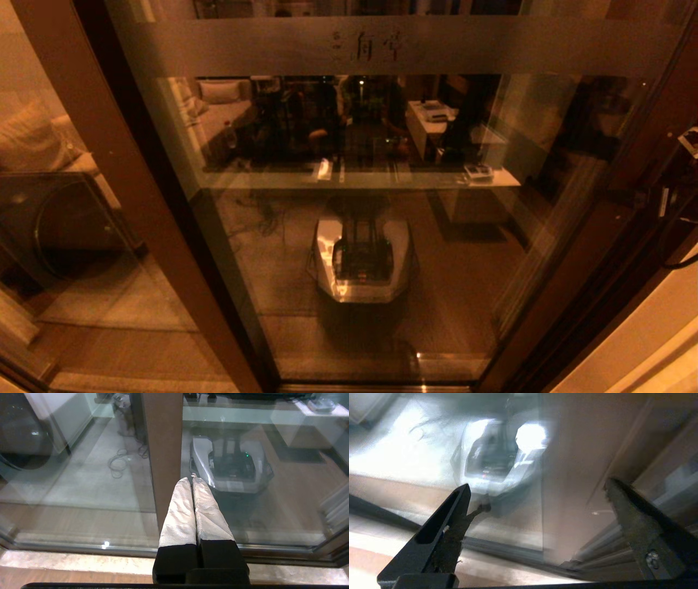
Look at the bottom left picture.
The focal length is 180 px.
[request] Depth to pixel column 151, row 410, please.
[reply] About 15.9 centimeters.
